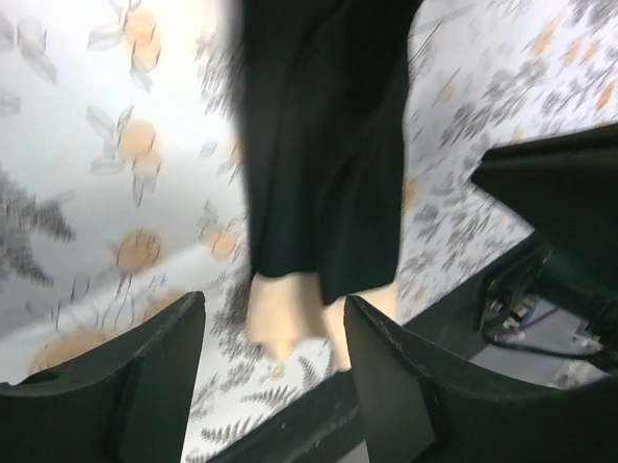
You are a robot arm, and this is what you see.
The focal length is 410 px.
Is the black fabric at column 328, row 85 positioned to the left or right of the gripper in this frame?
right
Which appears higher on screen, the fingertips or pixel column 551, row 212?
pixel column 551, row 212
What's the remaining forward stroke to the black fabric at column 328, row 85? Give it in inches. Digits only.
2.9
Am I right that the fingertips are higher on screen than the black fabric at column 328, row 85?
no
